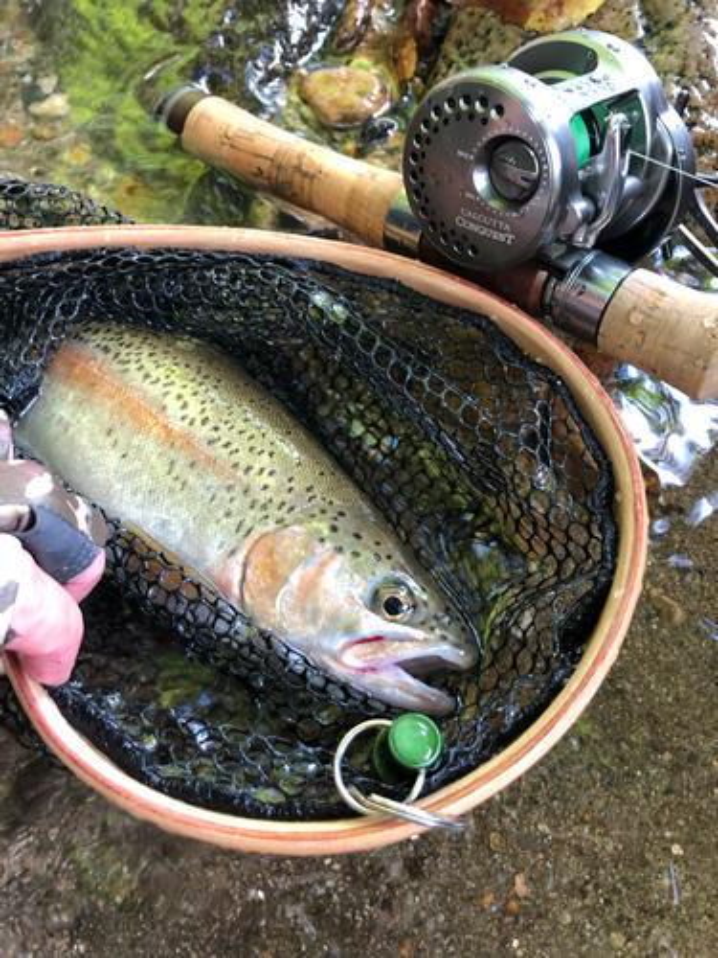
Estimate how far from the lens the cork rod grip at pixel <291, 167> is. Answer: 0.296m
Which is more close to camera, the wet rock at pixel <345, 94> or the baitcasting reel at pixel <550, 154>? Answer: The baitcasting reel
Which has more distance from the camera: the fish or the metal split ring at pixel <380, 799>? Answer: The fish
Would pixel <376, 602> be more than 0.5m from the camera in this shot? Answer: No
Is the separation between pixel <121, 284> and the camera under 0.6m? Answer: Yes
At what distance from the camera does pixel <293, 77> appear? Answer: 0.384m
